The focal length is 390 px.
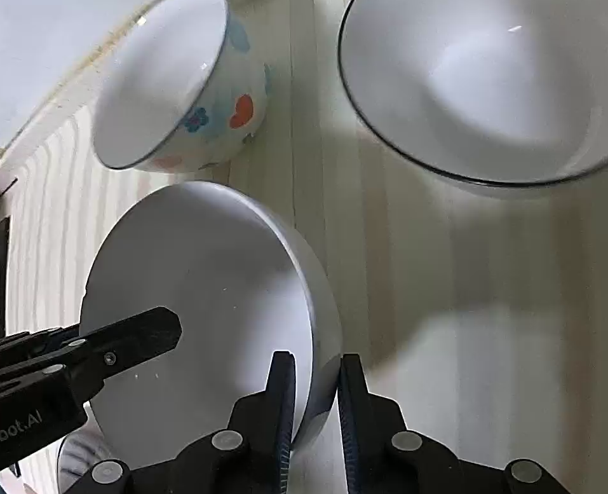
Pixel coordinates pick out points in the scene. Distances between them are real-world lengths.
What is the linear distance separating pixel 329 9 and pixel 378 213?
13.1 cm

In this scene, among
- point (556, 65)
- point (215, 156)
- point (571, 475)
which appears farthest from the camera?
point (215, 156)

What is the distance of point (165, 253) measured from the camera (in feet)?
0.522

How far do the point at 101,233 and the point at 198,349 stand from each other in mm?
180

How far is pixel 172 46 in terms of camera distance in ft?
0.675

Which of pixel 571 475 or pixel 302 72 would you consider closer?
pixel 571 475

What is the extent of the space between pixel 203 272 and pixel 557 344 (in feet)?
0.480

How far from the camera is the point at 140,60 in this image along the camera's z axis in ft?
0.689

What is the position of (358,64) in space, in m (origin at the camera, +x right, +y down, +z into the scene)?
(0.019, -0.064, 0.126)

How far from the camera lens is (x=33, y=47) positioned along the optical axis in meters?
0.241

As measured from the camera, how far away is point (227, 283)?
16.3 centimetres

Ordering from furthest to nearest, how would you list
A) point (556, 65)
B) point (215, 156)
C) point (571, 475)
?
point (215, 156) > point (556, 65) > point (571, 475)

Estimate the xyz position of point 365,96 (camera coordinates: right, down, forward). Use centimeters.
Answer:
(2.0, -5.1, 12.4)

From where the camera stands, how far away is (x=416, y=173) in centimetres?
16.2

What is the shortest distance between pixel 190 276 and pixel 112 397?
63 millimetres

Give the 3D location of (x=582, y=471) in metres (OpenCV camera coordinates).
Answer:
(0.108, 0.087, 0.105)

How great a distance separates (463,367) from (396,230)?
0.209 feet

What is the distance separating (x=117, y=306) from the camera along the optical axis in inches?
6.23

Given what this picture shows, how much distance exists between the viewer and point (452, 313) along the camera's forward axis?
146 mm

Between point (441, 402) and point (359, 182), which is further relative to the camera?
point (359, 182)

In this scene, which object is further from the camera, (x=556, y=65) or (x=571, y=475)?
(x=556, y=65)

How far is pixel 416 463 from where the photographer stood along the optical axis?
0.065 meters

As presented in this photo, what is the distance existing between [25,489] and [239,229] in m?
0.528
